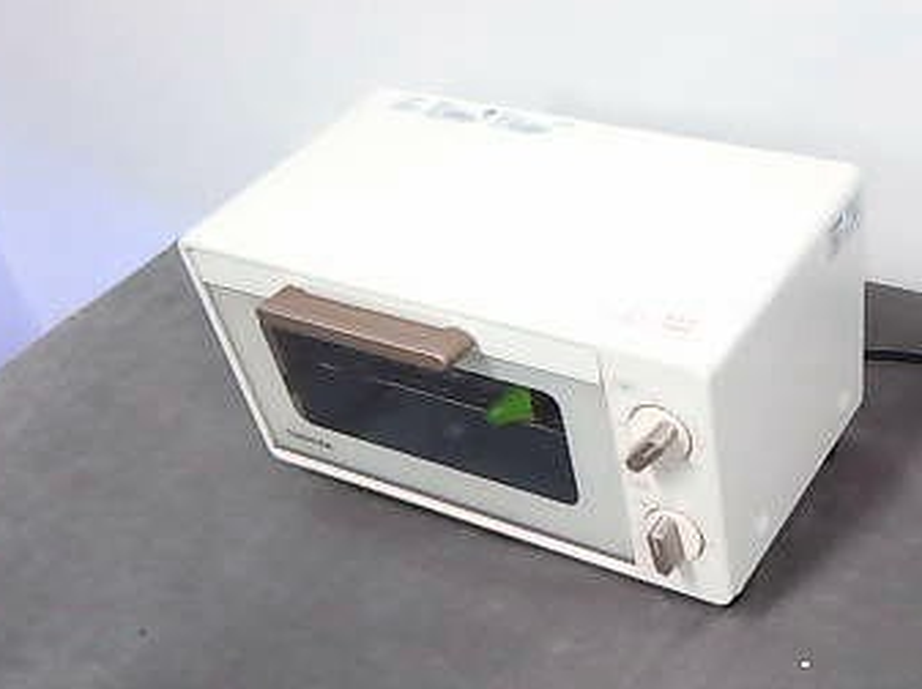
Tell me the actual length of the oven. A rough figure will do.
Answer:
42 cm.
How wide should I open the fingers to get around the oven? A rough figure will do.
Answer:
26 cm.
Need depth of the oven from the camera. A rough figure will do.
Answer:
70 cm.
